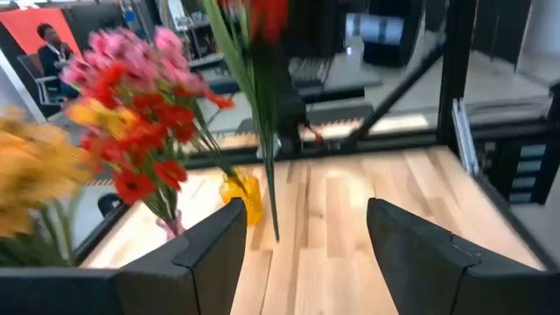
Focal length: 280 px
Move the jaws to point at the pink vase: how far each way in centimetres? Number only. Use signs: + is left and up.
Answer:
(16.8, -17.7)
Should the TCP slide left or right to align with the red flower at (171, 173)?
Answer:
left
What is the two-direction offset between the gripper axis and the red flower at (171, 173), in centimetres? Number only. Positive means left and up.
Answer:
(12.1, -5.4)
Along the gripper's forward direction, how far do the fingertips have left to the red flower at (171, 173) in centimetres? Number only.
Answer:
16.4
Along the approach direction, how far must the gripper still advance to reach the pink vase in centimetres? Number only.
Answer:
25.2
